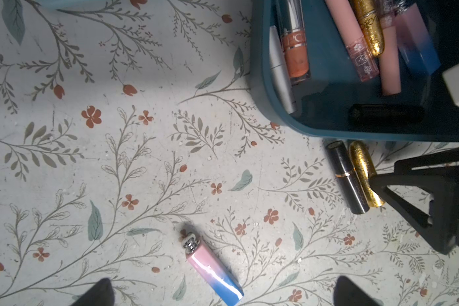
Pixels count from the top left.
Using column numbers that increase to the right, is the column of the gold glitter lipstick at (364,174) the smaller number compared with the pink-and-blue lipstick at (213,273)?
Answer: no
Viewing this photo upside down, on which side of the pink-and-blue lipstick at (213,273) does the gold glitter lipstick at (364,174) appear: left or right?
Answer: left
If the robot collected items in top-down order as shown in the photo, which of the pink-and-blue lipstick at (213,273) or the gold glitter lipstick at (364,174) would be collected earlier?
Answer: the gold glitter lipstick
